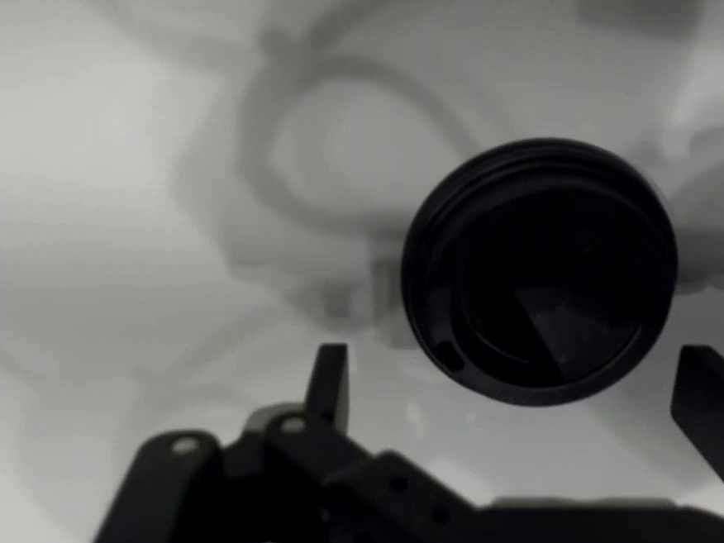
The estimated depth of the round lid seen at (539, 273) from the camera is 15.4 cm.
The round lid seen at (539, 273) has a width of 6.9 cm.
